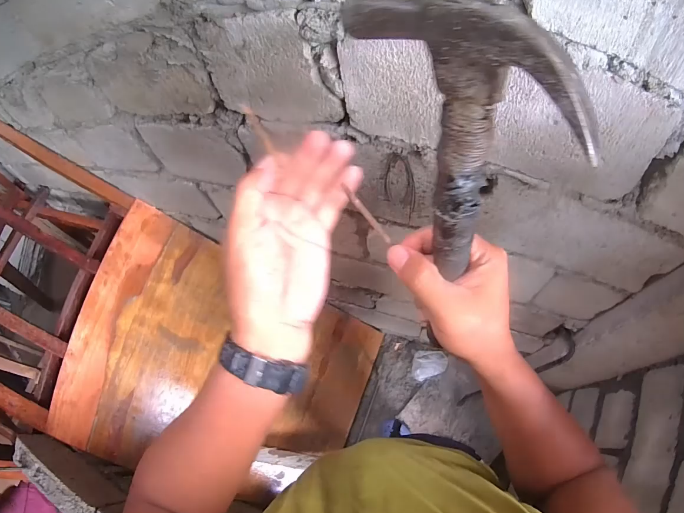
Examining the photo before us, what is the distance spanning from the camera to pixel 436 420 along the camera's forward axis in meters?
1.32

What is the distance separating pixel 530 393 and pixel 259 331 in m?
0.24

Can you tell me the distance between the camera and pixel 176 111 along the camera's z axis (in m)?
0.59

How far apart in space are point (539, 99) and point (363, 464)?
0.46 meters

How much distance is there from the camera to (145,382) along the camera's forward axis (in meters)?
0.97

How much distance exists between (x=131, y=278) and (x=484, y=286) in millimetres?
1075

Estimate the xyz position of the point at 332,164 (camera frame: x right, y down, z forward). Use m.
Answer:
(-0.009, -0.074, 0.283)

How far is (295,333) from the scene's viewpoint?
0.27 metres

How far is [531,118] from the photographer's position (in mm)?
355

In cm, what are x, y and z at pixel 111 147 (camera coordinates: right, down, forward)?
(-62.0, -31.1, 80.2)

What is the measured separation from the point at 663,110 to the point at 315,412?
143.2cm

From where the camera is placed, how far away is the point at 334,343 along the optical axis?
4.633 feet

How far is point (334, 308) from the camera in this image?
1368 millimetres

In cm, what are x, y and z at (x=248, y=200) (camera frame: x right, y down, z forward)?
(-6.6, -4.1, 25.0)

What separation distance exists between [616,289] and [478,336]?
54.4cm

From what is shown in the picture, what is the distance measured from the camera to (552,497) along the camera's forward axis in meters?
0.27

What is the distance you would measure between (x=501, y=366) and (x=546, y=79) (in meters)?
0.23

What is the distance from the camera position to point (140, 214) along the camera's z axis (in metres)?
1.04
